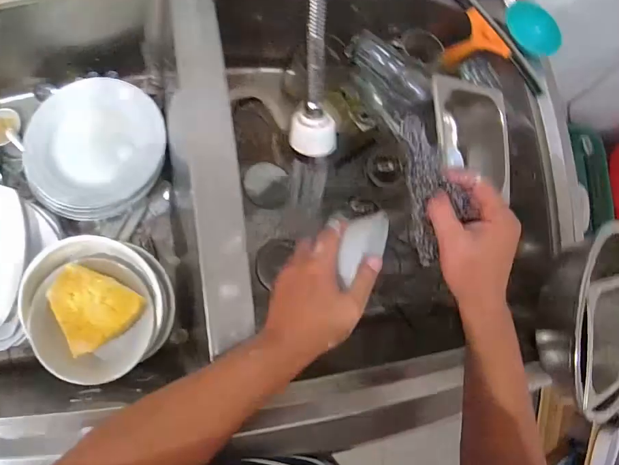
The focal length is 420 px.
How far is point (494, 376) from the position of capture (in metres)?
0.346

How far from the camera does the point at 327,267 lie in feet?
1.361

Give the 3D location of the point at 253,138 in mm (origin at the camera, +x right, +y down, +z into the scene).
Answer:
(-87, -158, 687)

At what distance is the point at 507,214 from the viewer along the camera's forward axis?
1.151 feet

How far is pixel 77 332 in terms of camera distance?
1.381ft

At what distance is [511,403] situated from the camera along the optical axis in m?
0.340

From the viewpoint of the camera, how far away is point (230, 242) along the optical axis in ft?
1.345

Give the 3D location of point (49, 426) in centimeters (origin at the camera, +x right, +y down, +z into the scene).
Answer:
(-26.2, 19.5, 33.5)

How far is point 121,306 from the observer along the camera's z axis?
438mm

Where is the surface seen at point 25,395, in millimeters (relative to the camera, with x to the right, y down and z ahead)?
(-456, 258, 529)

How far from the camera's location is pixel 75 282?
42.5 centimetres

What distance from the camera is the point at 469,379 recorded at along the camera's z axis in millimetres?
376
